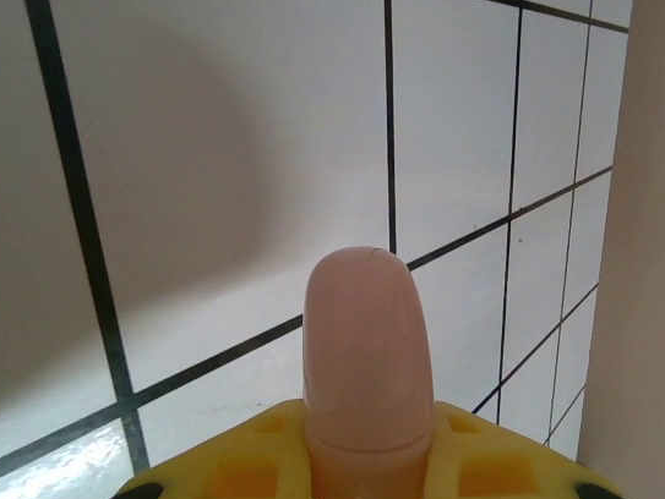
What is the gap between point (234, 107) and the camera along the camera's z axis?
0.12m

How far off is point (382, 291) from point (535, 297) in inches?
9.77

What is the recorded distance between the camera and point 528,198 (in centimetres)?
25.9

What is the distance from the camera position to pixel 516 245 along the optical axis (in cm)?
25.9

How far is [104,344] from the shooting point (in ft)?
0.34

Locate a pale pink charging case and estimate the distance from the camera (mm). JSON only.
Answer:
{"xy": [366, 374], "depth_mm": 70}

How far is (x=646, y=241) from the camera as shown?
43.0 centimetres

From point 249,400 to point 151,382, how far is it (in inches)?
1.25

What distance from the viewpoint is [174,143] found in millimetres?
108

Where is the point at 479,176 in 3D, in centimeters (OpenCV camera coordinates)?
(6.6, -3.3, 21.4)

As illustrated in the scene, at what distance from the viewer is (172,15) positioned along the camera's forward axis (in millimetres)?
102

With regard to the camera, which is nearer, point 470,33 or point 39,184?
point 39,184

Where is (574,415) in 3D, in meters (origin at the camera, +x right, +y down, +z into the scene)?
(0.220, 0.150, 0.426)

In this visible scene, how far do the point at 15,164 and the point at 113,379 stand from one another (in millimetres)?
48

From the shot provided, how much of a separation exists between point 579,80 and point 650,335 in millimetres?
290

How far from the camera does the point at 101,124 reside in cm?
9.6

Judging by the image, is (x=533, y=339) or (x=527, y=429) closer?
(x=533, y=339)

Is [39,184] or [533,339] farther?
[533,339]
